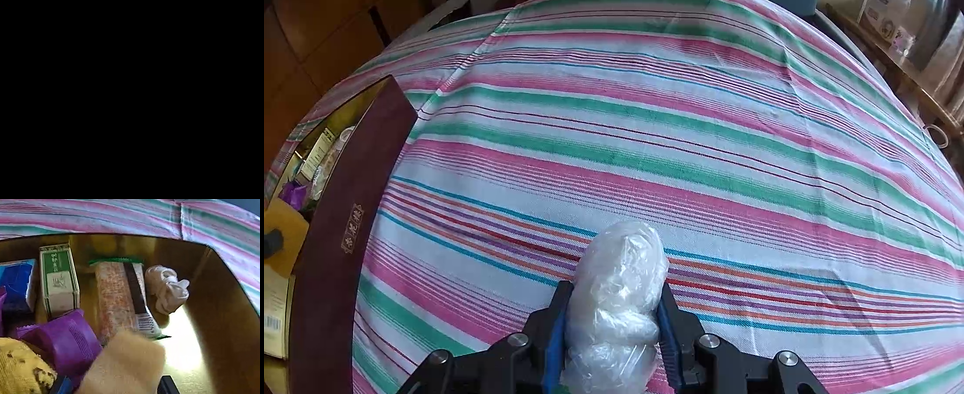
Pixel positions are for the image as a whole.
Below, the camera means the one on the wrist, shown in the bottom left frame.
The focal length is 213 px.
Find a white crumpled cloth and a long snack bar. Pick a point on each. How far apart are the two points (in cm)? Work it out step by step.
White crumpled cloth: at (167, 289), depth ≈ 20.0 cm
Long snack bar: at (122, 296), depth ≈ 18.3 cm
Difference across the image ≈ 4.6 cm
Depth difference = 20.0 - 18.3 = 1.7 cm
Distance = sqrt(difference across the image^2 + depth difference^2) = sqrt(4.6^2 + 1.7^2) = 4.9 cm
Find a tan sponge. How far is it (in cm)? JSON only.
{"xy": [119, 386], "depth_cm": 10.7}
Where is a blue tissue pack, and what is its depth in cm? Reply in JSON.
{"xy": [5, 282], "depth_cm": 17.0}
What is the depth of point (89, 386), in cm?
10.6
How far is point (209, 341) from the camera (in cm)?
21.3
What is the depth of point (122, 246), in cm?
22.0
